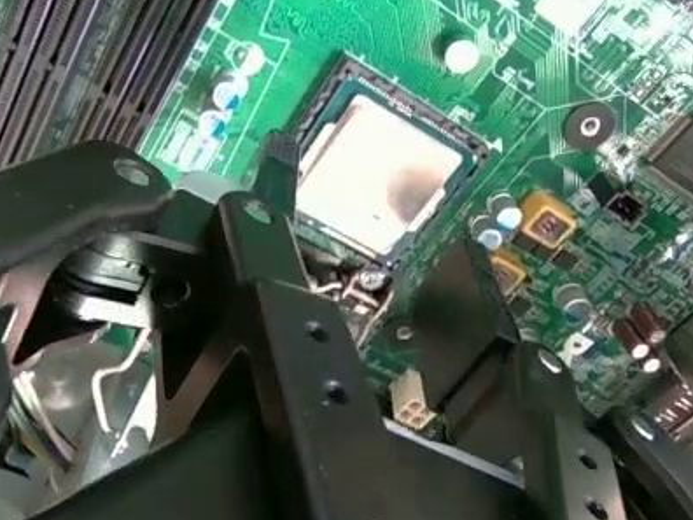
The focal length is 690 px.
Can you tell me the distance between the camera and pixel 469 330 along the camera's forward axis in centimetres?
13.0

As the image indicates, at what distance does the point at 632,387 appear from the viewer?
215mm

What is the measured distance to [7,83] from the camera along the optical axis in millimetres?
150

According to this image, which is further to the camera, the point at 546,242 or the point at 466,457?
the point at 546,242

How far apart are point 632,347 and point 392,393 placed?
0.226 ft

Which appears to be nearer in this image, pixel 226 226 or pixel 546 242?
pixel 226 226

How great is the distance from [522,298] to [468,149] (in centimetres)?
5.1

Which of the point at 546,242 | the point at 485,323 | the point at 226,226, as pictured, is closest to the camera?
the point at 226,226

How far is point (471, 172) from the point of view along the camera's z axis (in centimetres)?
16.9

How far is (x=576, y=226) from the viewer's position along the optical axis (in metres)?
0.182

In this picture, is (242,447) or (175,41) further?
(175,41)

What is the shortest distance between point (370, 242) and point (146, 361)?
3.07 inches

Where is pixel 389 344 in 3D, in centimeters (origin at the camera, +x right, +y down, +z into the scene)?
(1.2, 2.5, 20.3)

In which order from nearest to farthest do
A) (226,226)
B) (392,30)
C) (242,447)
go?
(242,447) < (226,226) < (392,30)

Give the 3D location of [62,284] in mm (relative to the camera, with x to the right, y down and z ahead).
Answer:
(-40, 3, 95)

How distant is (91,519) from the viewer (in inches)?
2.37

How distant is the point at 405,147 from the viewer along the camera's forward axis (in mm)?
162

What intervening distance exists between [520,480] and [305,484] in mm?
39

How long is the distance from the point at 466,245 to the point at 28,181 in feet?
0.295

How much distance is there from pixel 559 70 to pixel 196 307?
0.334 feet

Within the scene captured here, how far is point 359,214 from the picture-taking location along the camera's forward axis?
0.171m

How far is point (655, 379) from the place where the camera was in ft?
0.698

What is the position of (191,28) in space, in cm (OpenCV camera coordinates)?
(-3.3, -4.9, 14.5)
